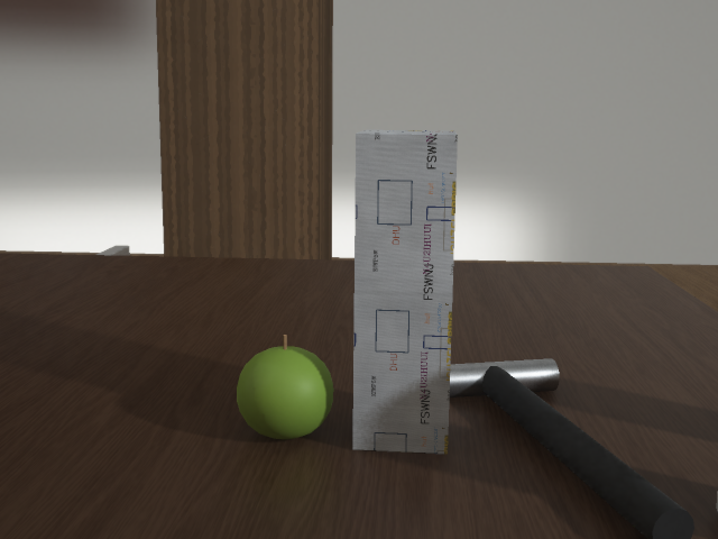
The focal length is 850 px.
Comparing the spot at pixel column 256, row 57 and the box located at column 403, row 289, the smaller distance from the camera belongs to the box located at column 403, row 289.
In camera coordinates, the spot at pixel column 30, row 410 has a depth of 657 mm.
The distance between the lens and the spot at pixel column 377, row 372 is 574 mm.
